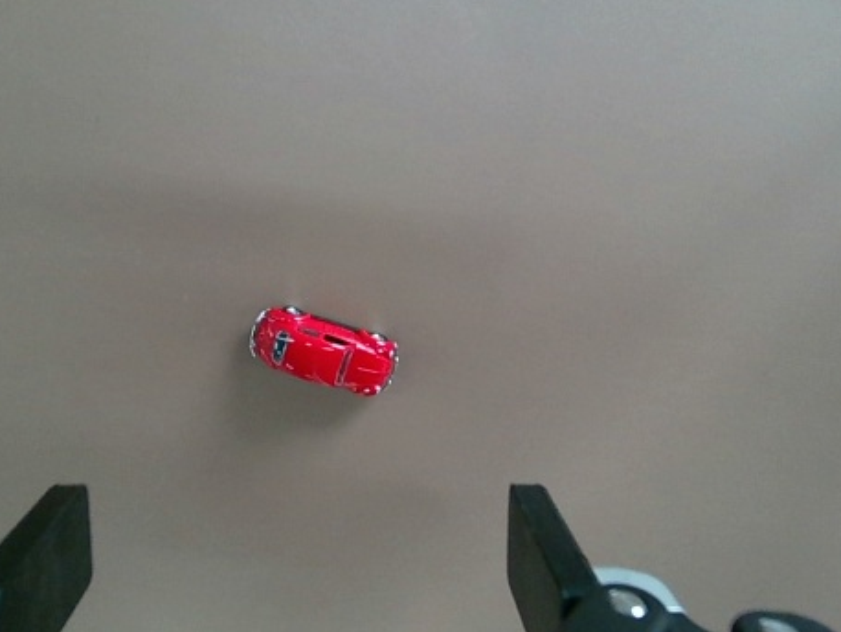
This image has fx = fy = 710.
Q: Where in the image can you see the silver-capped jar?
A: I don't see the silver-capped jar anywhere in the frame.
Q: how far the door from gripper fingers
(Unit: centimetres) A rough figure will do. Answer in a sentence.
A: No door in view, so I can't say.
